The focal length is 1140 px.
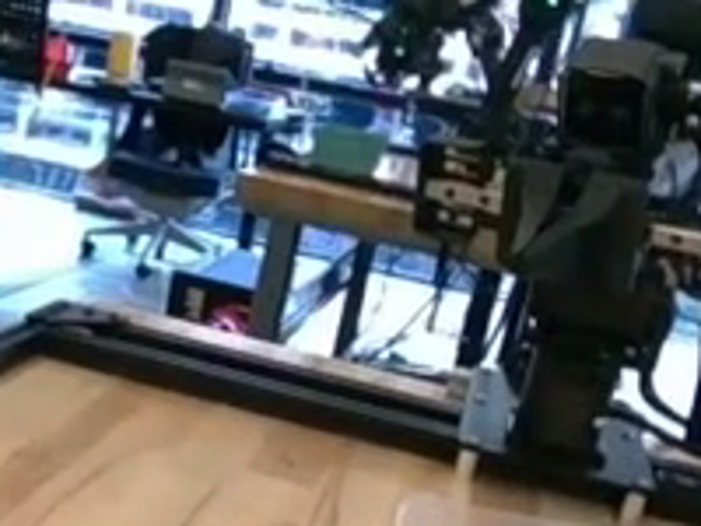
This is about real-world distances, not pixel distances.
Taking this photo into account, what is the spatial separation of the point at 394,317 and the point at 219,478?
246.2 centimetres

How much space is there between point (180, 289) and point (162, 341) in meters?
2.012

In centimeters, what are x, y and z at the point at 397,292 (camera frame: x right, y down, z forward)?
(11.4, 8.6, 310.4)

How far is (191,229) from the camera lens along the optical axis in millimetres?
3985

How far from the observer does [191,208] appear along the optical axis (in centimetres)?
383.8

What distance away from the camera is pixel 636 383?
2.641 feet

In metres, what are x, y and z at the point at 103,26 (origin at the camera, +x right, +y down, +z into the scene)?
(-0.908, -0.853, 4.162)

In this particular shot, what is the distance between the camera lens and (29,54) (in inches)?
161.30

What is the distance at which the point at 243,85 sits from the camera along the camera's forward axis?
3947mm

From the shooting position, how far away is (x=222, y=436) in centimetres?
72.7

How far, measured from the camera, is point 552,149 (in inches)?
25.30

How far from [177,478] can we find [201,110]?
10.885 feet

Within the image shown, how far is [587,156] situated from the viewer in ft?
2.049

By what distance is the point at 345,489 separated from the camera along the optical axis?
0.684m

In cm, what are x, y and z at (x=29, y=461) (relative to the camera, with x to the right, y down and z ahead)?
(-18.1, 11.1, 61.5)
